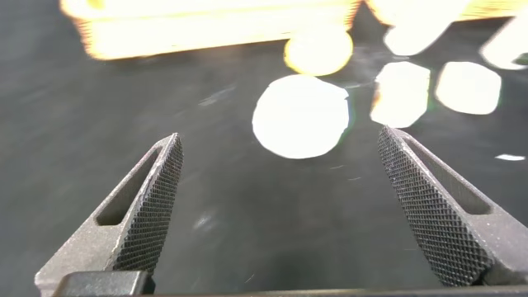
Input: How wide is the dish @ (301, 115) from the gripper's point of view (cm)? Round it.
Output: Approx. 12 cm.
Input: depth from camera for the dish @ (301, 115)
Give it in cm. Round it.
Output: Approx. 34 cm.
